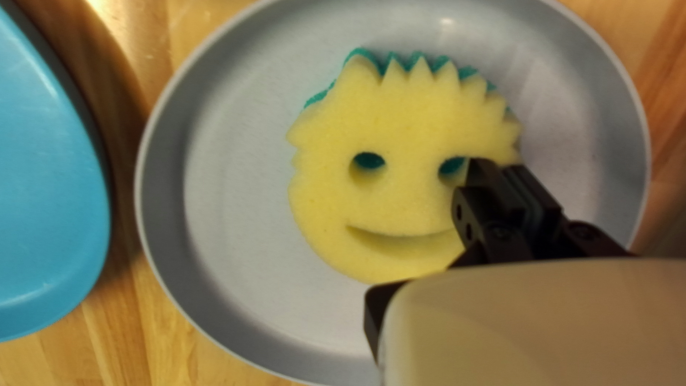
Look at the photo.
<question>What is the depth value of the gray plate seen at 236,186, in centimeters? Answer in a sentence.</question>
<answer>The gray plate seen at 236,186 lies at roughly 19.8 cm from the camera.</answer>
<question>Which is the more faraway one, point 68,257 or the sponge seen at 407,121? Answer in a sentence.</question>
<answer>In terms of distance to the camera, between point 68,257 and the sponge seen at 407,121 the larger belongs to point 68,257.</answer>
<question>Tell me how far into the scene point 133,246 sits, measured from the camera. Answer in centimeters. Answer in a sentence.</question>
<answer>Point 133,246 is at a depth of 22.0 cm.</answer>
<question>Compute the depth of point 465,325 in camera coordinates. Answer in centimeters. Answer in a sentence.</question>
<answer>From the lens, point 465,325 is about 6.8 cm away.</answer>
